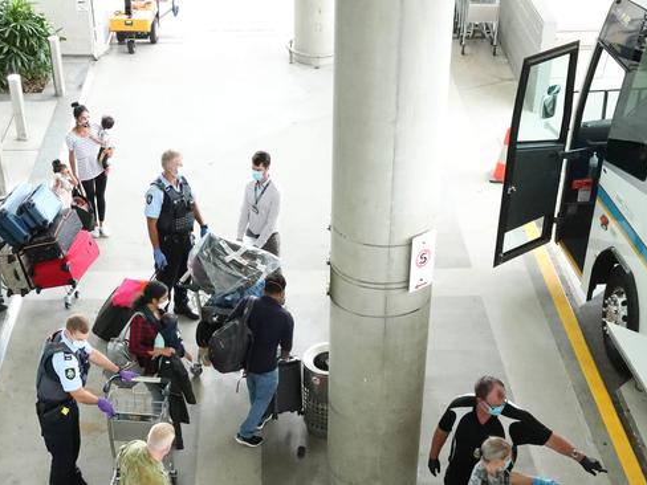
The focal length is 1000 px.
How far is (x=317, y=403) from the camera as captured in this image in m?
8.20

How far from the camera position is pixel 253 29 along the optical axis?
16883 mm

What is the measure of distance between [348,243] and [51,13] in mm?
10221

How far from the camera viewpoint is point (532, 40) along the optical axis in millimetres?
14239

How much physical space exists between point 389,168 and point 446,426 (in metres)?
1.98

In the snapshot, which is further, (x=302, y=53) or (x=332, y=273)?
(x=302, y=53)

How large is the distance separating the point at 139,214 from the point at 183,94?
348cm

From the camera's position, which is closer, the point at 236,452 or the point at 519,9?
the point at 236,452

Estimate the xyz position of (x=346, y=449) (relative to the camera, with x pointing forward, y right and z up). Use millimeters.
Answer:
(7470, 174, -1557)

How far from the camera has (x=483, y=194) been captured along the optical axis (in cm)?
1211

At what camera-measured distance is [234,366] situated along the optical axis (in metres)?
7.82

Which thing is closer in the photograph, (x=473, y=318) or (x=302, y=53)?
(x=473, y=318)

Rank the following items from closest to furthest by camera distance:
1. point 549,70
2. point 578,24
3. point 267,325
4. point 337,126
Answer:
1. point 337,126
2. point 267,325
3. point 549,70
4. point 578,24

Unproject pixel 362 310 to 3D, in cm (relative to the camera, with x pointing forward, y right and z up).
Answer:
(675, 27, -46)

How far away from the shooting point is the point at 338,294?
270 inches

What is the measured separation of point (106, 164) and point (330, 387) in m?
4.47

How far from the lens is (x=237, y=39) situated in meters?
16.5

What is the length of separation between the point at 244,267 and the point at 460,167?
4.79 metres

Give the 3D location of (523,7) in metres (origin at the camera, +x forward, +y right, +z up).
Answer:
(14.73, 2.95, 3.48)

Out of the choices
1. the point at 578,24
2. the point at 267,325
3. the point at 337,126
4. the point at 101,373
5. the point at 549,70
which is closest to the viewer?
the point at 337,126

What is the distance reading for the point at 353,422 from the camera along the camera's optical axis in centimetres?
729

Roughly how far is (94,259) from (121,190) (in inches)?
93.9

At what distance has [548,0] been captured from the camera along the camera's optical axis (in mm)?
16150
